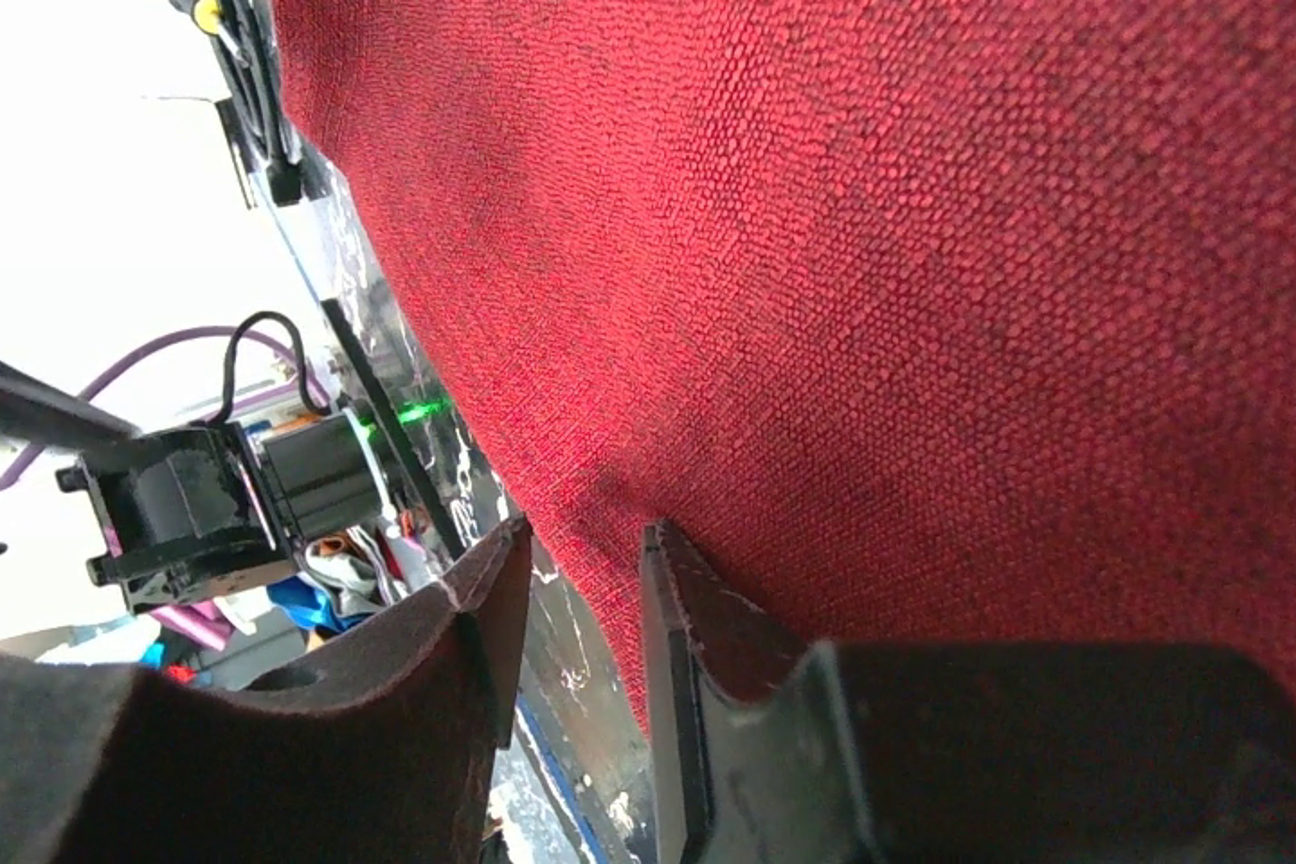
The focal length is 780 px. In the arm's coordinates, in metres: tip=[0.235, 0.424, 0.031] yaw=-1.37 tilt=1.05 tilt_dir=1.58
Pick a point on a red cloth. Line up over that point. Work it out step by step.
Red cloth: at (888, 283)
Spot straight below the gripper: (614, 518)
Error right in the image: about 0.046 m
Error up in the image: about 0.072 m
Image right, in the arm's axes = (cos(yaw), sin(yaw)) = (cos(-1.37), sin(-1.37)) = (0.199, -0.980)
Image up, in the arm's axes = (-sin(yaw), cos(yaw)) = (0.980, 0.199)
Move = error right * image right + error up * image up = 0.046 * (0.199, -0.980) + 0.072 * (0.980, 0.199) = (0.080, -0.031) m
New position = tip + move = (0.235, 0.424) + (0.080, -0.031) = (0.315, 0.393) m
Length of the move = sqrt(0.080^2 + (-0.031)^2) = 0.086 m
Already lined up (within 0.02 m)? 0.086 >= 0.02, so no
